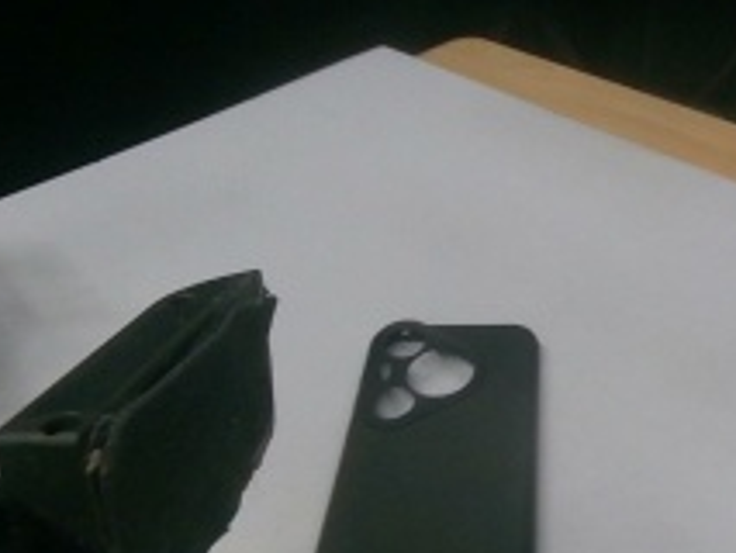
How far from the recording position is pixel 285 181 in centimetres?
50.0

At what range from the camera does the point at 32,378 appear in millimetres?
389

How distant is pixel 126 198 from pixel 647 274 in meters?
0.33

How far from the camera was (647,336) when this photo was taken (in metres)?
0.33

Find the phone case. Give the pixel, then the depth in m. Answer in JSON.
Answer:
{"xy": [423, 499], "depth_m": 0.279}

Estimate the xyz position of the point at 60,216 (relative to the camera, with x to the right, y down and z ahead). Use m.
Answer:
(-0.186, -0.038, 0.509)

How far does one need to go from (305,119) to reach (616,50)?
1199mm

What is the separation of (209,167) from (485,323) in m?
0.25

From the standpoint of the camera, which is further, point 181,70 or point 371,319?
point 181,70

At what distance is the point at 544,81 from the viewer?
1.977 ft

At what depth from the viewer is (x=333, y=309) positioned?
1.281 feet

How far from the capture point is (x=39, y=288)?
449 millimetres

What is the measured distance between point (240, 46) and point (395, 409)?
1115 millimetres

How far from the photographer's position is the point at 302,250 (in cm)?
43.5

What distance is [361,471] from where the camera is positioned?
29.5cm

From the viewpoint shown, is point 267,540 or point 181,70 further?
point 181,70

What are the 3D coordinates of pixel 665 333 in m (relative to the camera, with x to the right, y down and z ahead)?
(0.139, 0.027, 0.333)

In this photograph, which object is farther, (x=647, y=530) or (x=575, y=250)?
(x=575, y=250)
